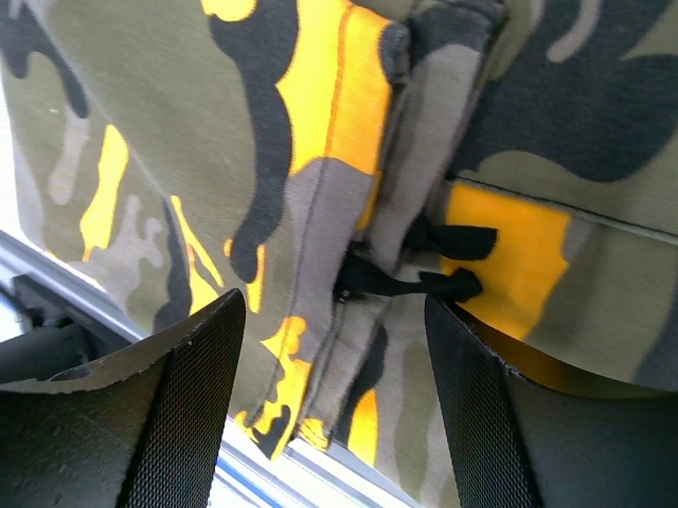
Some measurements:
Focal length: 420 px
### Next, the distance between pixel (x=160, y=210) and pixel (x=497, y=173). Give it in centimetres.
approximately 16.1 centimetres

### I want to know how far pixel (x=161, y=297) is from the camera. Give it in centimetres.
approximately 22.5 centimetres

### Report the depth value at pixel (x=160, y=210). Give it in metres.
approximately 0.207 metres

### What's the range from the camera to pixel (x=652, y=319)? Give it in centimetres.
approximately 11.1 centimetres

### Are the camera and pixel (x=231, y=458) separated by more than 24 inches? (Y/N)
N

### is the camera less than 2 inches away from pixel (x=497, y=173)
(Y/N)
N

